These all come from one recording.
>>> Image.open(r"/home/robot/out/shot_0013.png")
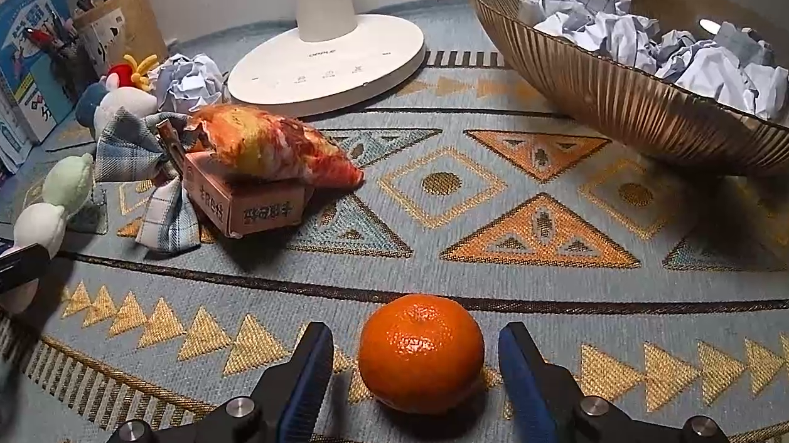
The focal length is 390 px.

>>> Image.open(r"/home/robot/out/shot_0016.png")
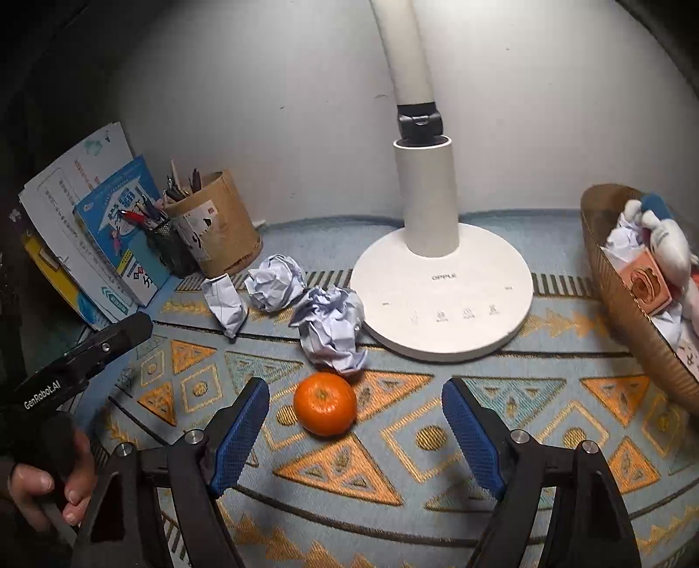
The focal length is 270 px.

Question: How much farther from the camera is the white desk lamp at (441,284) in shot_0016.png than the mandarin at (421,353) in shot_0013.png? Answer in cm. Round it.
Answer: 11 centimeters

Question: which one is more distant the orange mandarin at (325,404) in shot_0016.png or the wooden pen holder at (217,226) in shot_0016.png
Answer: The wooden pen holder

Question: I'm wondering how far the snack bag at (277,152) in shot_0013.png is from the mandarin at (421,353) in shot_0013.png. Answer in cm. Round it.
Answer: 10 centimeters

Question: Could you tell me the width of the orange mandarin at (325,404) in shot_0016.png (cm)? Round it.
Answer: 4 centimeters

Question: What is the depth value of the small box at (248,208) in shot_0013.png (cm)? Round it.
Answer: 15 centimeters

